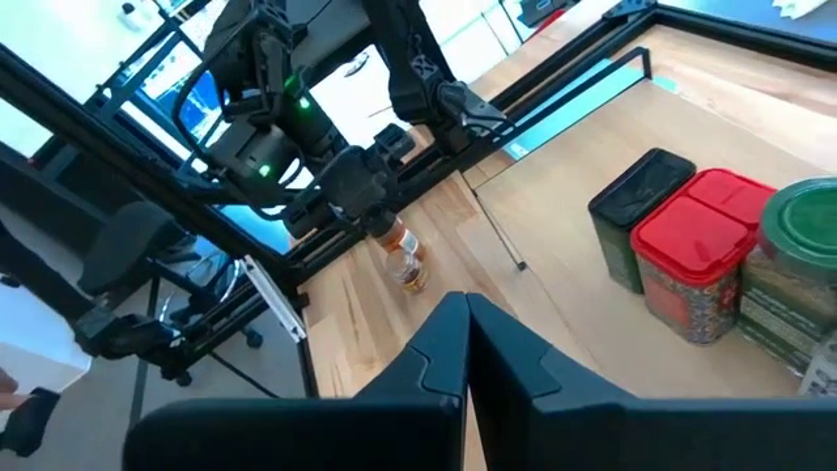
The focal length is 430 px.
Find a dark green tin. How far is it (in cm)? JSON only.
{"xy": [642, 215], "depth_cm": 23.7}
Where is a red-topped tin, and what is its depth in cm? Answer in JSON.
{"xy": [701, 255], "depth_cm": 20.7}
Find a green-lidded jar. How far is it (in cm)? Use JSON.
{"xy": [798, 274], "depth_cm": 17.1}
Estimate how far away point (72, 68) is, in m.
2.141
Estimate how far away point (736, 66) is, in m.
0.546
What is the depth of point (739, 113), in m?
0.504
